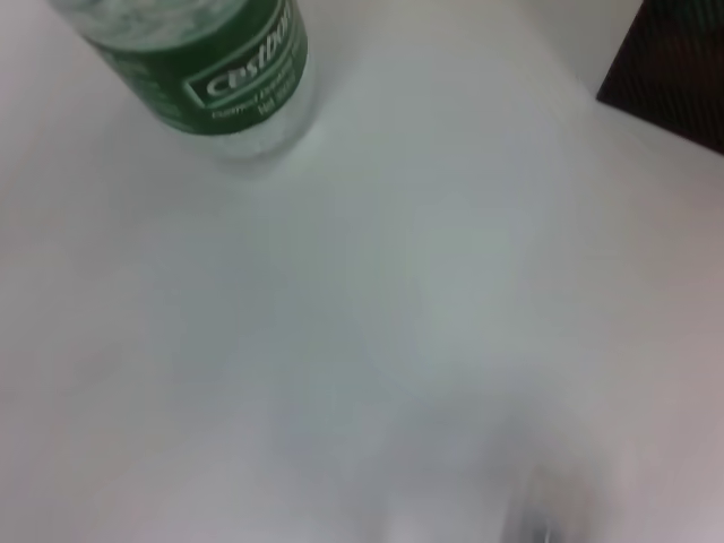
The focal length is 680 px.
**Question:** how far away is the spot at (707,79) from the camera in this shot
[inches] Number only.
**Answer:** 7.8

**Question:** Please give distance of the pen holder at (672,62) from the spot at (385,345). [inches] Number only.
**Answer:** 4.8

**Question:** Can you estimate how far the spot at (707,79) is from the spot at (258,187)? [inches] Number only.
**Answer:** 5.7

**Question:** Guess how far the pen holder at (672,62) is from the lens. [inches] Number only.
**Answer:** 7.9

